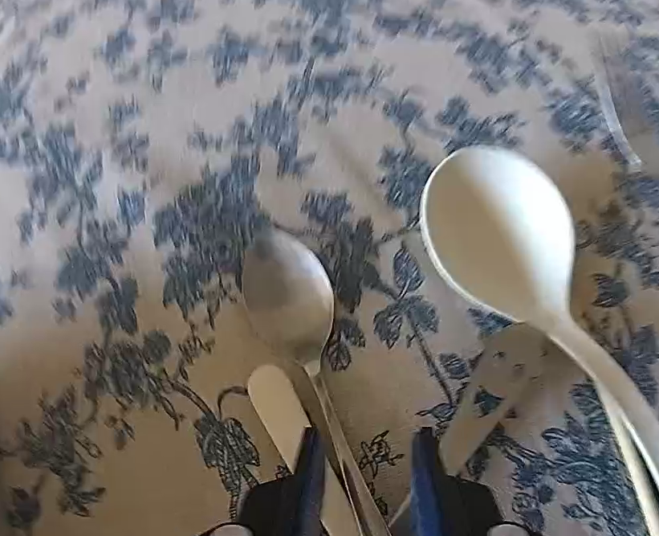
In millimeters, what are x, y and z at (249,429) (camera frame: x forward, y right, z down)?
(148, -26, 50)

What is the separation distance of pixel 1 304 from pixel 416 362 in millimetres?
173

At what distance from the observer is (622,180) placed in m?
0.20

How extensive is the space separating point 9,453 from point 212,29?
0.25 m

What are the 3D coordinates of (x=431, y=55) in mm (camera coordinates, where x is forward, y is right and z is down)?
(244, 52, -115)

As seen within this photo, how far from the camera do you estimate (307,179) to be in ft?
0.66

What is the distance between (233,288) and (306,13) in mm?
190

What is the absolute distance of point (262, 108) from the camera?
0.23 metres

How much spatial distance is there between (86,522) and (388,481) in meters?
0.10

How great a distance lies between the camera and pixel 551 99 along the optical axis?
225mm

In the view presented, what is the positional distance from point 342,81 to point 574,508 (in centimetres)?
21.0

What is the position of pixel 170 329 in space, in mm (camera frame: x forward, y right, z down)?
(169, -57, 21)

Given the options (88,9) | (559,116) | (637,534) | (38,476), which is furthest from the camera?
(88,9)

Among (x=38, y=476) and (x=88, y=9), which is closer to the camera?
(x=38, y=476)

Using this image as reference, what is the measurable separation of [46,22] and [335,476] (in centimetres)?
38.3

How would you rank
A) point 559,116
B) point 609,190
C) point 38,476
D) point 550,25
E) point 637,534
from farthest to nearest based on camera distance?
point 550,25 → point 559,116 → point 609,190 → point 38,476 → point 637,534

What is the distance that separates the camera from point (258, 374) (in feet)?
0.50

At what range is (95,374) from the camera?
0.527 feet

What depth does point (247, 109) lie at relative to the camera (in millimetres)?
226

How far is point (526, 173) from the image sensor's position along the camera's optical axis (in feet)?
0.54

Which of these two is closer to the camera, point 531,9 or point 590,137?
point 590,137

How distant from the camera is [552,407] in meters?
0.15

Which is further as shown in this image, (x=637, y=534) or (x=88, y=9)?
(x=88, y=9)
